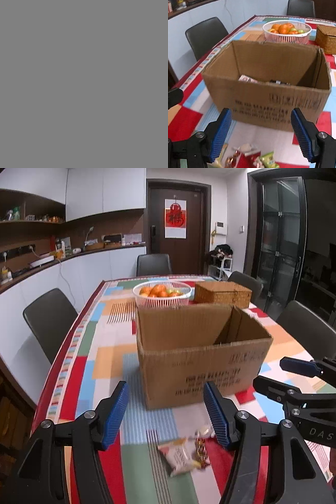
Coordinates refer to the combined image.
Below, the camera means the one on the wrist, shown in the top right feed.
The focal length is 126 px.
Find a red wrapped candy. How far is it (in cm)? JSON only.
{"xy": [230, 161], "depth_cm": 21.0}
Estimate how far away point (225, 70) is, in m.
0.312
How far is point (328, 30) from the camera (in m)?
0.517
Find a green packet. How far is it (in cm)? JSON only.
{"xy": [269, 161], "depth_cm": 20.6}
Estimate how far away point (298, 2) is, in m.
1.457
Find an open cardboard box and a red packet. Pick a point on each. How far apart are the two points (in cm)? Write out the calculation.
Open cardboard box: at (269, 97), depth ≈ 19.9 cm
Red packet: at (256, 165), depth ≈ 20.0 cm
Gap in the image plane ≈ 14.2 cm
Depth gap = 20.0 - 19.9 = 0.1 cm
Distance = √(gap in the image plane² + depth gap²) = √(14.2² + 0.1²) = 14.2 cm
